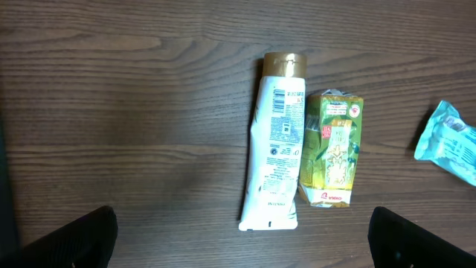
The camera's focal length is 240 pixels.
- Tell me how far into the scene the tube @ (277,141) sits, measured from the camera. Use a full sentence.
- From where the picture was taken, the tube @ (277,141) is about 0.270 m away.
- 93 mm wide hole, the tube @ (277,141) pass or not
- yes
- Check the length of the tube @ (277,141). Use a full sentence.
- Along its longest axis, the tube @ (277,141) measures 0.205 m.
